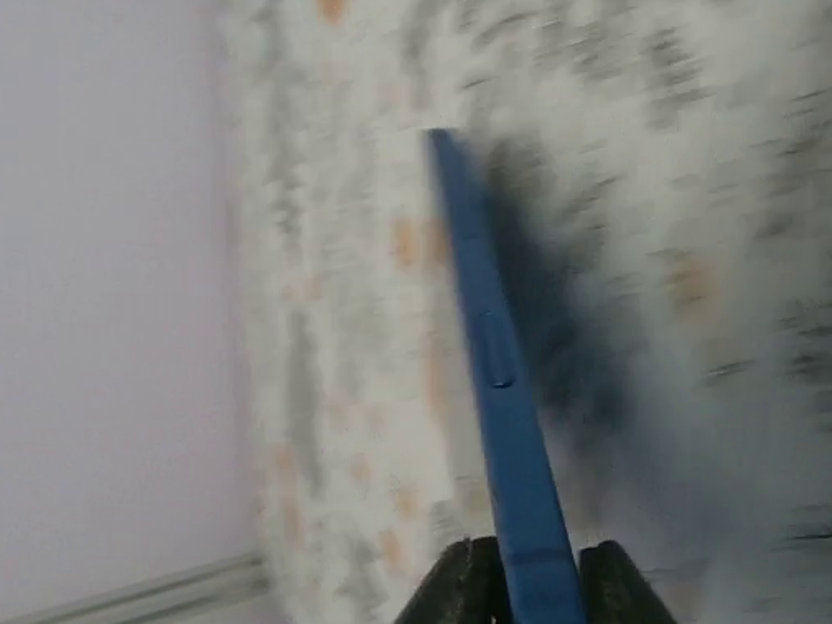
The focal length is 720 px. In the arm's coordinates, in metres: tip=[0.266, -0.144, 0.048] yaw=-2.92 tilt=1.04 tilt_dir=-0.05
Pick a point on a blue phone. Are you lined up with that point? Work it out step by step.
Blue phone: pixel (500, 389)
Spot straight below the gripper: (768, 497)
Offset right in the picture ≈ -0.011 m
Offset up in the picture ≈ 0.023 m
Picture right, in the arm's axes = (cos(yaw), sin(yaw)) = (cos(-2.92), sin(-2.92)) = (-0.976, -0.220)
Picture up, in the arm's axes = (-sin(yaw), cos(yaw)) = (0.220, -0.976)
Move = offset right × picture right + offset up × picture up = -0.011 × (-0.976, -0.220) + 0.023 × (0.220, -0.976) = (0.016, -0.020) m
Target = tip + move = (0.266, -0.144) + (0.016, -0.020) = (0.282, -0.164) m
Length of the move = √(0.016² + (-0.020)²) = 0.026 m
Lined up (within 0.02 m)? 0.026 ≥ 0.02, so no
